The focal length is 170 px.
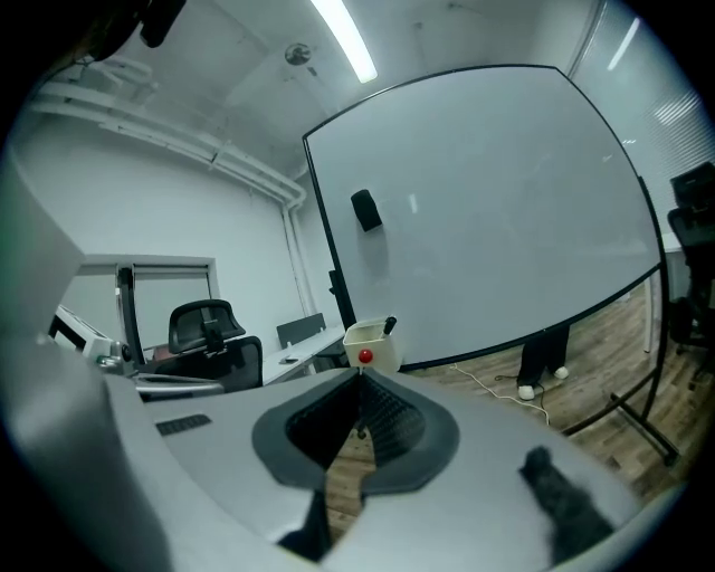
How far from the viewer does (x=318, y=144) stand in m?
0.504

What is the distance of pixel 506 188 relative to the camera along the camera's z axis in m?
0.304

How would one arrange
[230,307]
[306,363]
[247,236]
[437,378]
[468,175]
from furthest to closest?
[247,236] > [437,378] > [306,363] > [230,307] > [468,175]

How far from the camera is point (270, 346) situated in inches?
63.96

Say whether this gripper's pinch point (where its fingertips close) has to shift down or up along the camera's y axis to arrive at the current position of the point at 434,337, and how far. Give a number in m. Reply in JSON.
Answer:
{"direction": "down", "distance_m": 0.079}

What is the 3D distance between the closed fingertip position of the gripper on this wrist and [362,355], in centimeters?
25.9

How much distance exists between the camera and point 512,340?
12.55 inches

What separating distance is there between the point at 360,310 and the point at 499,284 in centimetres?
36.4

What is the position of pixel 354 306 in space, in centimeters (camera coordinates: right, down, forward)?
(-1.7, 6.0, 48.0)

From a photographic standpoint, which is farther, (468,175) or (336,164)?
(336,164)

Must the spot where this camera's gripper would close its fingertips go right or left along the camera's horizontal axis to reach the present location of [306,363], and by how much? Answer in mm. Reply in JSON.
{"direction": "left", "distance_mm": 390}

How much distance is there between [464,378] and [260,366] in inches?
67.86

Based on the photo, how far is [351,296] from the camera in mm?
483

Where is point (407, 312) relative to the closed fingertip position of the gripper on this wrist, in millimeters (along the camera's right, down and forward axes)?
(126, 15, 315)

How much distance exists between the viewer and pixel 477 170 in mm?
327

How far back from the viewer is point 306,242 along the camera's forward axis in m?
2.529

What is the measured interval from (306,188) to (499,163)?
9.354 ft

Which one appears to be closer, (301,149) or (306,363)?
(306,363)

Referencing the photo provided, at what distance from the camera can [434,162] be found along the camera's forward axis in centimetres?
36.8

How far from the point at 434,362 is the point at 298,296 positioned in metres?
2.147

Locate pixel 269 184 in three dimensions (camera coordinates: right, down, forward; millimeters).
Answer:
(-1233, -1368, 1934)

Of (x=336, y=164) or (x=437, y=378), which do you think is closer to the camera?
(x=336, y=164)

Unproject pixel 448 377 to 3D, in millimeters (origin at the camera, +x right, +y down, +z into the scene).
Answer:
(907, 946, 1510)

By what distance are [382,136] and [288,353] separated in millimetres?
1580

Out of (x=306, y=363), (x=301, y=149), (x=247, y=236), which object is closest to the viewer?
(x=306, y=363)

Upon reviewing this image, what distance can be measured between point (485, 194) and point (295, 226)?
265.4cm

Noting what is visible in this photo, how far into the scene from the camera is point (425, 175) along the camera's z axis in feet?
1.248
